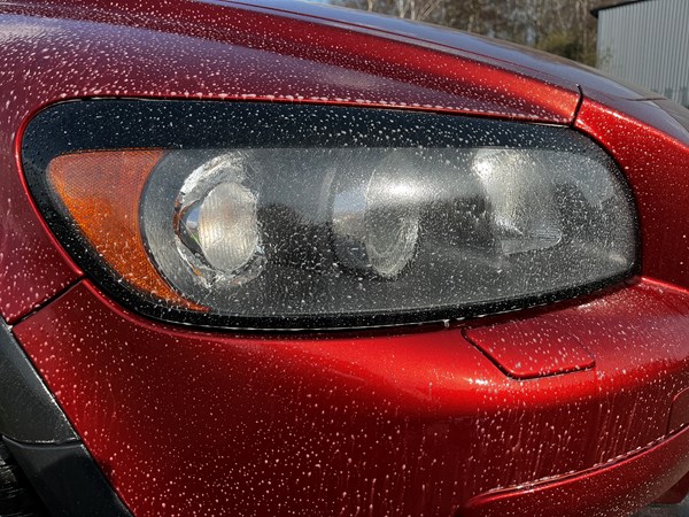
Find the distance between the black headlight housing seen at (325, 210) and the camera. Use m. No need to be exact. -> Estimated at 1.06 meters.
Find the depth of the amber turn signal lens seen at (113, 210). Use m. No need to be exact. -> 1.04 meters or so.
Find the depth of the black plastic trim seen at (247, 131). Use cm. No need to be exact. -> Close to 105 centimeters.
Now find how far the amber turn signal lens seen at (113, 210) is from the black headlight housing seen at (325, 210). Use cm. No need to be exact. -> Roughly 17 centimeters.
